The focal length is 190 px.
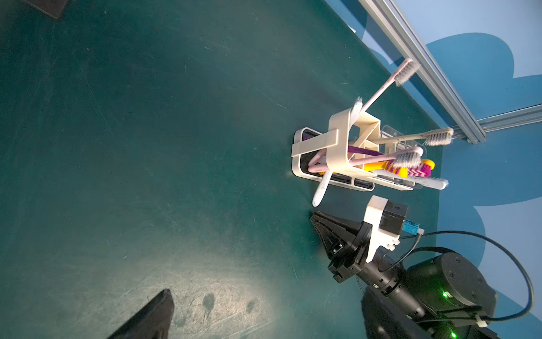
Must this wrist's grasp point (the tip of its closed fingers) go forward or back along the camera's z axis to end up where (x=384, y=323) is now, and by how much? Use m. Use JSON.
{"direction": "back", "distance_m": 0.021}

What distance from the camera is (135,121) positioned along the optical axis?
0.219 meters

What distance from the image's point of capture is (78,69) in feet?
0.641

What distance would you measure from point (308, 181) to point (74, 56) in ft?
1.106

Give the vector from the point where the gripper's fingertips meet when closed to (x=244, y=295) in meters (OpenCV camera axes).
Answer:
(-0.033, 0.104, 0.188)

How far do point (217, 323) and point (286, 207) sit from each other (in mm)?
186

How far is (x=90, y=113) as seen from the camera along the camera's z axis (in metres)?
0.199

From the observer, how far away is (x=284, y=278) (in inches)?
12.60

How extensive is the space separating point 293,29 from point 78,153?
364 mm

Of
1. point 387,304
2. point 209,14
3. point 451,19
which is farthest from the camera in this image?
point 451,19

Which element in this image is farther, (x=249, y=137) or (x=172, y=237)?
(x=249, y=137)

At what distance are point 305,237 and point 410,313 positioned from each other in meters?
0.172

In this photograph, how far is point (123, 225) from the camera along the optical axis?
0.695ft

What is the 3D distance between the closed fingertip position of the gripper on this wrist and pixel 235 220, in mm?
189

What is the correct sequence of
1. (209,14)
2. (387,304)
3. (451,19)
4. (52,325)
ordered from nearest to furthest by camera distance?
(387,304) → (52,325) → (209,14) → (451,19)

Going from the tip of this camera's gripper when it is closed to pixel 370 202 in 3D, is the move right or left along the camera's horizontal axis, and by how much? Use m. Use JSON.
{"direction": "right", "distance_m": 0.143}

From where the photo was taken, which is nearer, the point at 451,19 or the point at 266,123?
the point at 266,123

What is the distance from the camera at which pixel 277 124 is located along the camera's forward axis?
31.9 cm

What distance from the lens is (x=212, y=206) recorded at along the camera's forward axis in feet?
0.861

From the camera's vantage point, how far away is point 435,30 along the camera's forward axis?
41.3cm

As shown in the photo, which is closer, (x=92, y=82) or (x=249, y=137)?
(x=92, y=82)

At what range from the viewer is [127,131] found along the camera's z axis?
0.215m

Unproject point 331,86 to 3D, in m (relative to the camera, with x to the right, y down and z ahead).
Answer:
(0.134, -0.190, 0.390)

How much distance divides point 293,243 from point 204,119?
0.233 meters

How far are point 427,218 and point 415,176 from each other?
51.8 cm

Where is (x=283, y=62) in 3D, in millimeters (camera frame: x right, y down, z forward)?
(28, -198, 328)

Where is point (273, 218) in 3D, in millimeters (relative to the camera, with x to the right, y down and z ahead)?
(11, 52, 312)
